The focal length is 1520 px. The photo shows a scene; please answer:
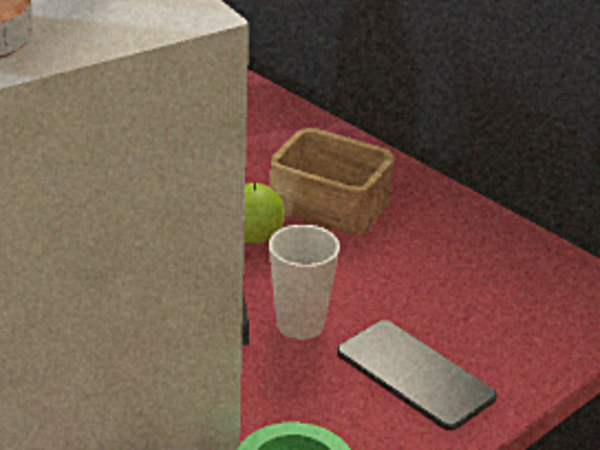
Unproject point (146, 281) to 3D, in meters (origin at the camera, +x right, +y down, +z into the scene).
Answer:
(-0.122, 0.045, 1.210)

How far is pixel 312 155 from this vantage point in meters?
1.737

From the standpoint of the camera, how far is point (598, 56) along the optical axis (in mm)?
1633

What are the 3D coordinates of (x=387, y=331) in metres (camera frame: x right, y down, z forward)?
(0.086, 0.105, 1.511)

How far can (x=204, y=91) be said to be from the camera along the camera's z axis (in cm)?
114.2

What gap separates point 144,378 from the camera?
4.153ft

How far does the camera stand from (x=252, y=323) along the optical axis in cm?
152.7

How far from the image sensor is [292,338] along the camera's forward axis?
59.44 inches

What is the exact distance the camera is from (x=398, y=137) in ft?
6.280

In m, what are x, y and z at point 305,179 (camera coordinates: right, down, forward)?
(0.006, -0.049, 1.644)

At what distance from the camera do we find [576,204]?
1741mm

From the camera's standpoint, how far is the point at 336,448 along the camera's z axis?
4.431ft
